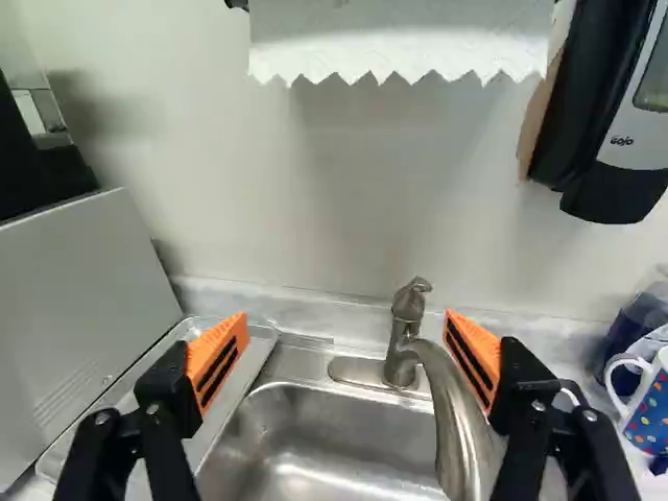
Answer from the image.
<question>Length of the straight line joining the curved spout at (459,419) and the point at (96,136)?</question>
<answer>around 27.8 inches</answer>
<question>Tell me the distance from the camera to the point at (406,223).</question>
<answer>around 16.5 inches</answer>
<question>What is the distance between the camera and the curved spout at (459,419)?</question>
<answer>around 8.0 inches</answer>
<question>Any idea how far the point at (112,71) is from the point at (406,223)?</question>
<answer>around 21.2 inches</answer>
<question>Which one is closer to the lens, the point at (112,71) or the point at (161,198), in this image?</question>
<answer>the point at (112,71)</answer>
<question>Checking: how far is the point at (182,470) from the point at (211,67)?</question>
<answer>around 18.5 inches</answer>
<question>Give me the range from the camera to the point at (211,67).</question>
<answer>around 14.1 inches</answer>
